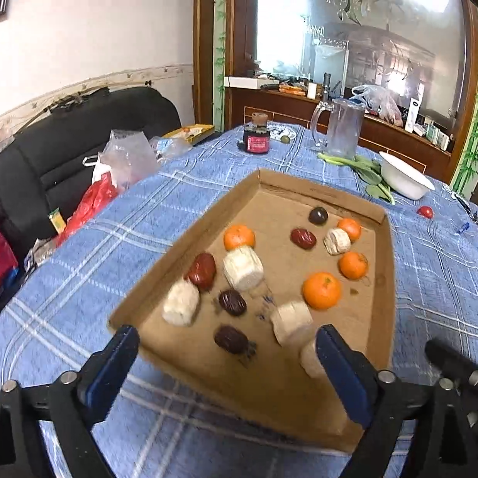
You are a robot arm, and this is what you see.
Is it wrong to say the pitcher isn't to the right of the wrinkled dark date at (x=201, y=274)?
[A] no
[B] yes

B

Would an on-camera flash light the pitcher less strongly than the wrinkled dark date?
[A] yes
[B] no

A

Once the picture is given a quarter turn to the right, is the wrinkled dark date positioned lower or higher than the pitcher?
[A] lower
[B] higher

B

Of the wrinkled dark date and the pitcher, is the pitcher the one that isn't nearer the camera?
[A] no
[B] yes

B

